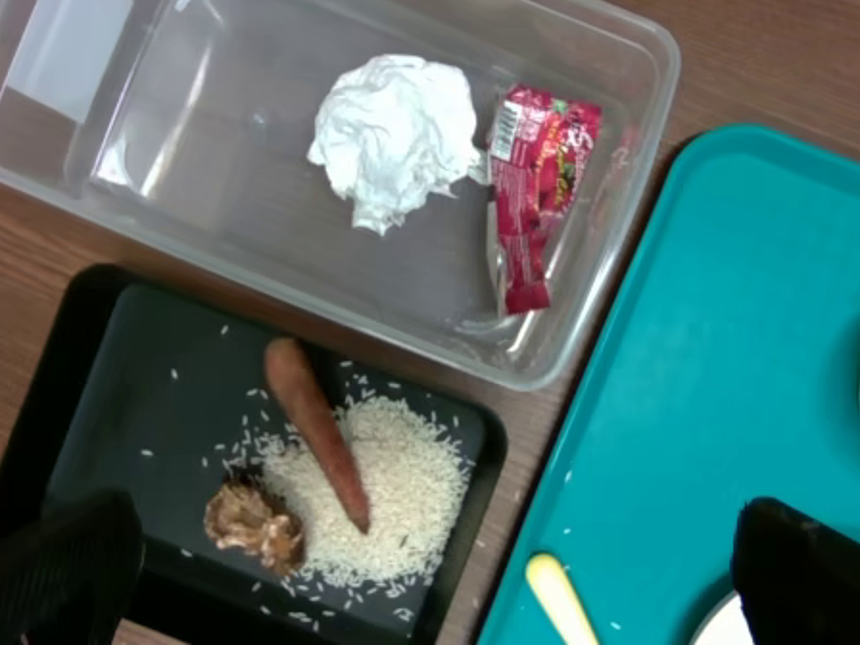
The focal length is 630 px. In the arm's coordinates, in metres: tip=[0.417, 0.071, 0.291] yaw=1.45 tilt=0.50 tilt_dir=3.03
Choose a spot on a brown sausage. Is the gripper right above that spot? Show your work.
Brown sausage: pixel (290, 375)
Going straight down, the gripper lands at: (438, 377)
Offset right in the picture ~ -0.086 m
Offset up in the picture ~ 0.002 m
Picture right, in the arm's axes = (cos(yaw), sin(yaw)) = (cos(1.45), sin(1.45)) = (0.121, 0.993)
Picture up, in the arm's axes = (-sin(yaw), cos(yaw)) = (-0.993, 0.121)
Move = offset right * picture right + offset up * picture up = -0.086 * (0.121, 0.993) + 0.002 * (-0.993, 0.121) = (-0.012, -0.085) m
Goal = tip + move = (0.417, 0.071) + (-0.012, -0.085) = (0.405, -0.014) m
Length of the move = sqrt((-0.012)**2 + (-0.085)**2) = 0.086 m
Lined up (within 0.02 m)? 0.086 >= 0.02, so no
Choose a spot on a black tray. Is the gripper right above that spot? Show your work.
Black tray: pixel (112, 406)
Going straight down, the gripper lands at: (438, 377)
Offset right in the picture ~ -0.206 m
Offset up in the picture ~ -0.022 m
Picture right, in the arm's axes = (cos(yaw), sin(yaw)) = (cos(1.45), sin(1.45)) = (0.121, 0.993)
Picture up, in the arm's axes = (-sin(yaw), cos(yaw)) = (-0.993, 0.121)
Move = offset right * picture right + offset up * picture up = -0.206 * (0.121, 0.993) + (-0.022) * (-0.993, 0.121) = (-0.003, -0.207) m
Goal = tip + move = (0.417, 0.071) + (-0.003, -0.207) = (0.414, -0.136) m
Length of the move = sqrt((-0.003)**2 + (-0.207)**2) = 0.207 m
Lined up (within 0.02 m)? 0.207 >= 0.02, so no
